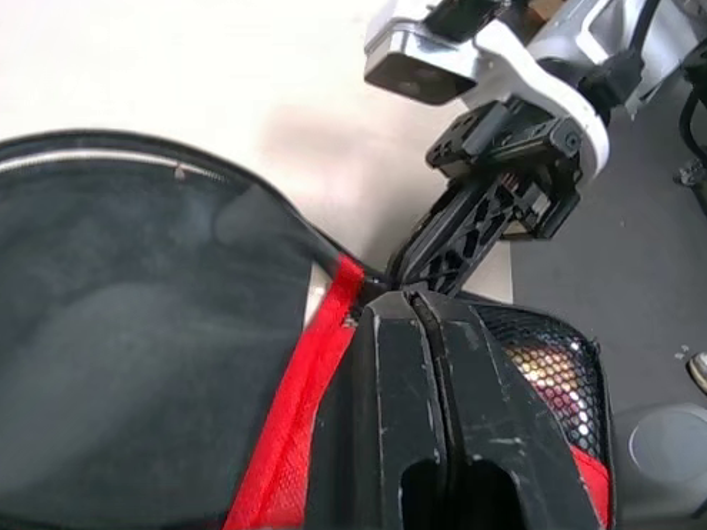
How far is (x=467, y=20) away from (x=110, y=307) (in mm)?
181

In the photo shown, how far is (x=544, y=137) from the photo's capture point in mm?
204

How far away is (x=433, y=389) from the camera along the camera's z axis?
67 mm

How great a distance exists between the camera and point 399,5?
21.4 cm

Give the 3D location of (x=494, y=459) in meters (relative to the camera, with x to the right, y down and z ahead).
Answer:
(0.015, 0.021, 0.060)

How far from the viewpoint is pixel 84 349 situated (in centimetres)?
22.2

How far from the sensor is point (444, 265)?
0.780ft

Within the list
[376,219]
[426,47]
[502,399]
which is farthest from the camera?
[376,219]

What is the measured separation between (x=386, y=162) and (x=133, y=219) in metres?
0.160

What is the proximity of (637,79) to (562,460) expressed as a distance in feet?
0.732

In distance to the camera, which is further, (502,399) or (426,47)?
(426,47)

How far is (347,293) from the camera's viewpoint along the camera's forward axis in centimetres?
25.7

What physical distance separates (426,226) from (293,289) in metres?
0.066

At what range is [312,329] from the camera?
0.795 ft

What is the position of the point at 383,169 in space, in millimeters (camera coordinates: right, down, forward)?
(19, -59, 350)

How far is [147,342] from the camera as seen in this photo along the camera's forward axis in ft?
0.751

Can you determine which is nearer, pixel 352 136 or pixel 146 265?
pixel 146 265

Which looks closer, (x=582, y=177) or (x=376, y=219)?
(x=582, y=177)

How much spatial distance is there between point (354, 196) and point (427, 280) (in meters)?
0.098

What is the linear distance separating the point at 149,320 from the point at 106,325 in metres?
0.016

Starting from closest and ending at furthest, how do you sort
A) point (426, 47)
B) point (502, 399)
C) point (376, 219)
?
point (502, 399), point (426, 47), point (376, 219)

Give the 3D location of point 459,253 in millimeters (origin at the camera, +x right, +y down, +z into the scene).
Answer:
(44, -5, 237)

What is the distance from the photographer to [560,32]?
0.814ft
